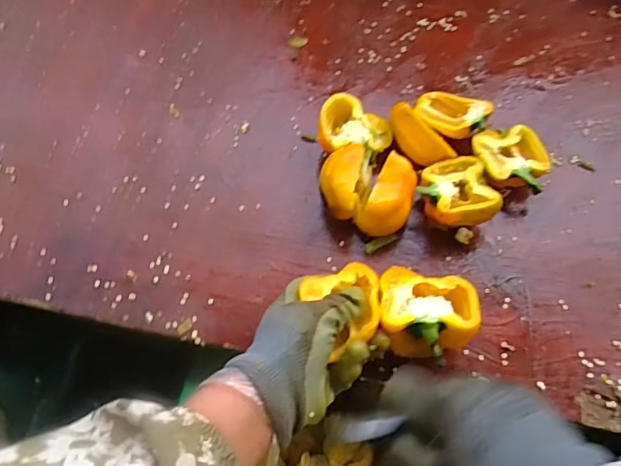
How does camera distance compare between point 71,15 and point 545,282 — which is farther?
point 71,15

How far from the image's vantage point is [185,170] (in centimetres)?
52.8

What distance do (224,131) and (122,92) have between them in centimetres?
13.7

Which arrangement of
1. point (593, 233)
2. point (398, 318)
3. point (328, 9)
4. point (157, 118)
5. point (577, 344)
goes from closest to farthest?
1. point (398, 318)
2. point (577, 344)
3. point (593, 233)
4. point (157, 118)
5. point (328, 9)

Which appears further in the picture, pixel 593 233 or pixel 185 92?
pixel 185 92

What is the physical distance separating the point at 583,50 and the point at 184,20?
48.1 cm

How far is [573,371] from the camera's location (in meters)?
0.419

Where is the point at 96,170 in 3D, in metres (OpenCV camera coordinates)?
(-0.223, -0.065, 0.530)

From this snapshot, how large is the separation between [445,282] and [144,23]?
1.623 feet

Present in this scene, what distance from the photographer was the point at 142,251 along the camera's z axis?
483 millimetres

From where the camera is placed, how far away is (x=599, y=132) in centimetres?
53.1

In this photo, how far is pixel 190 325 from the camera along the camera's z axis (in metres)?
0.445

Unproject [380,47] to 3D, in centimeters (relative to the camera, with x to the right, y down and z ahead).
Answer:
(8.3, -22.0, 60.3)

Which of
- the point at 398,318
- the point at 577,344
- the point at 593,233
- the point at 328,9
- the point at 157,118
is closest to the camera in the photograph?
the point at 398,318

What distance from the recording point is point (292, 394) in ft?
1.047

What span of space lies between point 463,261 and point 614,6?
40.5 centimetres

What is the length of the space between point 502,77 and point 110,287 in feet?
1.544

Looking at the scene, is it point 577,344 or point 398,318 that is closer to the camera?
point 398,318

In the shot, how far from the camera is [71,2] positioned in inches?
26.35

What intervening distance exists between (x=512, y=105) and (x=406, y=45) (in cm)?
14.4

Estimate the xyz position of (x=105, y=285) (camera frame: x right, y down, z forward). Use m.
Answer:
(-0.188, 0.048, 0.466)

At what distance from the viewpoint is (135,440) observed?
0.929 feet

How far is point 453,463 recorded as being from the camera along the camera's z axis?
0.295 meters
